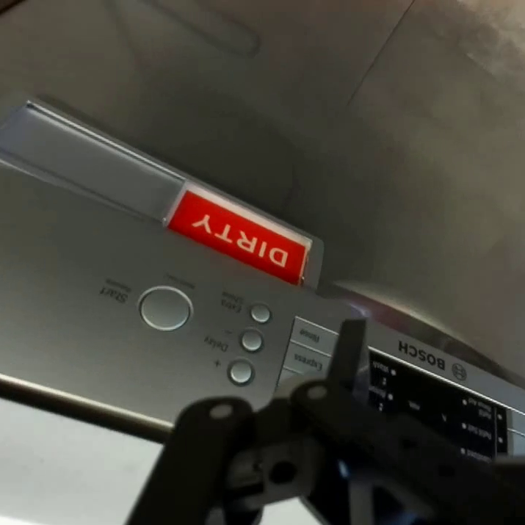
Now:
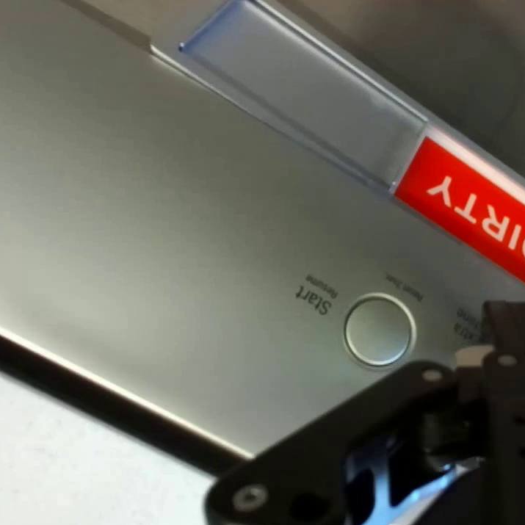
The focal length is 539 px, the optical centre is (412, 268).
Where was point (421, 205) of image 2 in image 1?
[189, 233]
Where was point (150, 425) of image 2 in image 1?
out of view
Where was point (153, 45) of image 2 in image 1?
out of view
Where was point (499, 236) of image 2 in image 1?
[250, 249]
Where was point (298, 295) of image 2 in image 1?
[101, 292]
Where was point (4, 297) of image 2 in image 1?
out of view
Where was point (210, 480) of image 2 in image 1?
[49, 415]
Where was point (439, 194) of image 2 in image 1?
[201, 225]
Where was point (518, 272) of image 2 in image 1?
[267, 270]
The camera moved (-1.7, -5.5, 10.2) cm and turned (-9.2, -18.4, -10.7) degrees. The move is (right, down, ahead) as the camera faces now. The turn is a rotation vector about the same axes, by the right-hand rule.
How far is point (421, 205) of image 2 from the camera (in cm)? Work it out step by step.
Match in image 1: (189, 233)
Lens distortion: small
Without the rotation = (189, 233) rotated by (9.2, 18.4, 10.7) degrees = (387, 126)
Disparity in y = 126 - 205 = -79 px
Pixels from centre = 126 - 268 = -142 px
Depth = (focal length * move down - pixels from centre * move ahead) / disparity = (539 * (-5.5) - (-142) * 10.2) / (-79) = (-2964.5 - (-1448.4)) / (-79) = -1516.1 / (-79) = 19.2 cm
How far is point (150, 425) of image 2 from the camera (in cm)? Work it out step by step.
Match in image 1: out of view, so can't triangulate
Depth by eye ~ 13.9 cm
